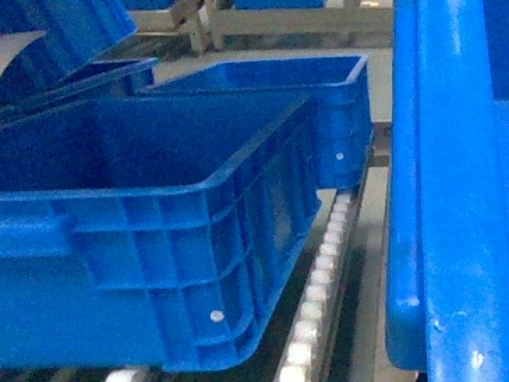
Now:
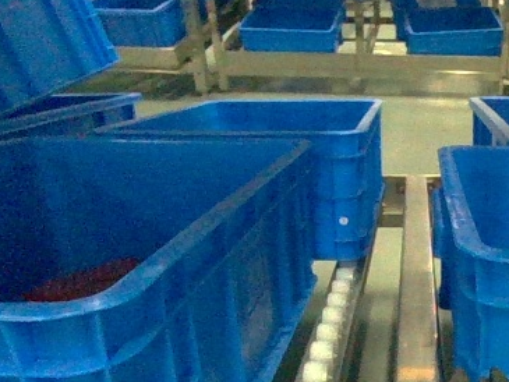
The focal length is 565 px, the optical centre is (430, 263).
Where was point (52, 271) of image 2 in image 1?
hidden
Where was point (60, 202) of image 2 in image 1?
[116, 150]
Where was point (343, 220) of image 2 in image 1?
[339, 156]
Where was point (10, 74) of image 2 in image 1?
[58, 47]
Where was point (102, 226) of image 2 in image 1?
[150, 168]
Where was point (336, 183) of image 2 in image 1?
[332, 125]
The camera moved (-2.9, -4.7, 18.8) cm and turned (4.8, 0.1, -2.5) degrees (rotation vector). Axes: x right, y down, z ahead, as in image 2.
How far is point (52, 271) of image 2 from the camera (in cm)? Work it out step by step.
Same point in image 1: hidden, so can't triangulate
Estimated depth ~ 65.1 cm
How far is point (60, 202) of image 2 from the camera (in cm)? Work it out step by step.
Same point in image 1: (116, 150)
Lens distortion: small
Without the rotation = (116, 150) rotated by (-4.8, -0.1, 2.5) degrees = (123, 185)
Shift in x = 123 - 60 = 63 px
Pixels from centre = 123 - 430 = -307 px
Depth = (focal length * move right - pixels from centre * move ahead) / shift = (565 * (-2.9) - (-307) * 18.8) / 63 = (-1638.5 - (-5771.6)) / 63 = 4133.1 / 63 = 65.6 cm
